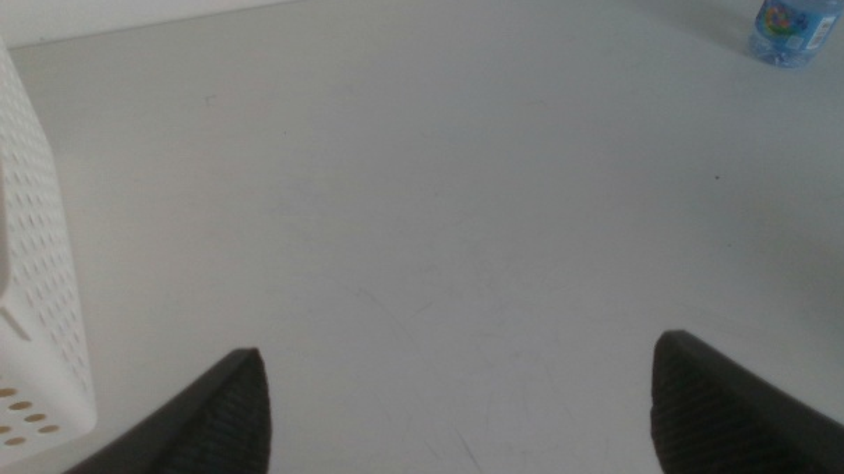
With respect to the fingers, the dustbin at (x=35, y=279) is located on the left.
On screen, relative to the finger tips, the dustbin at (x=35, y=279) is higher.
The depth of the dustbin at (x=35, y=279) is 31 centimetres.
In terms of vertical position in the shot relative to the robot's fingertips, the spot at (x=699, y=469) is further down.
